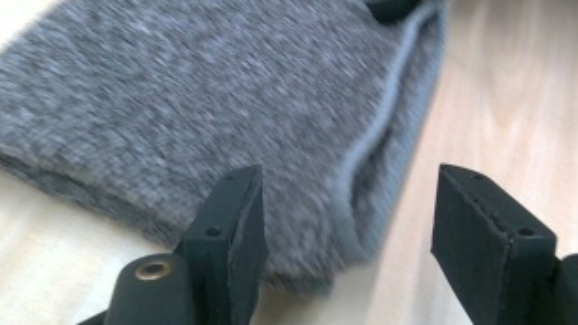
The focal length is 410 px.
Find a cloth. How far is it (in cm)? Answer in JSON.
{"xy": [214, 63], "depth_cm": 15.7}
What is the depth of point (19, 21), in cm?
16.8
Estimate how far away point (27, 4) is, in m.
0.173
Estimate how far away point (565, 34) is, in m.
0.240
